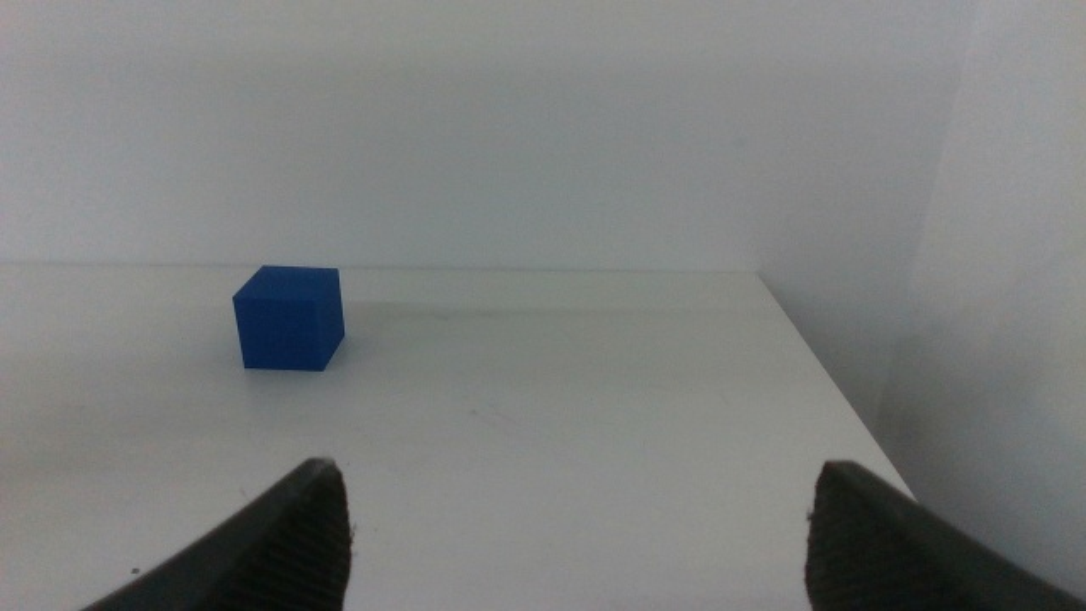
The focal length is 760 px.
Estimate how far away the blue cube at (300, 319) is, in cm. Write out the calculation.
Actual size ~ 7.0 cm
Endpoints: (236, 319), (343, 319)
Size in pixels = 343 - 236 = 107 px
Distance from the camera = focal length * actual size / size in pixels = 760 * 7.0 / 107 = 49.7 cm
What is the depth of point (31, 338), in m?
0.532
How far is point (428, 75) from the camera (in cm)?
59.4
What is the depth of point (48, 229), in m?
0.646
